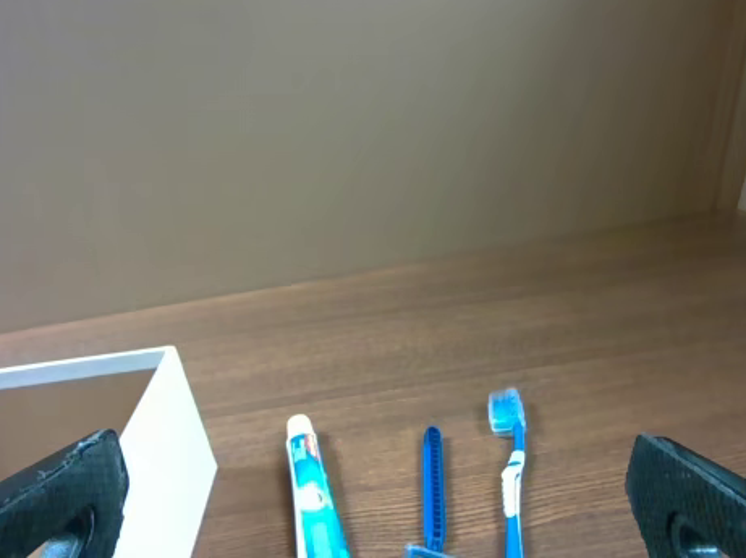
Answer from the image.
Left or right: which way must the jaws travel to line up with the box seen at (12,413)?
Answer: Left.
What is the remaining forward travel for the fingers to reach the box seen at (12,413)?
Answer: 18.3 centimeters.
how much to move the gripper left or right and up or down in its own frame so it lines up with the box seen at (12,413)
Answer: 23.7 centimeters left, then 14.8 centimeters down.
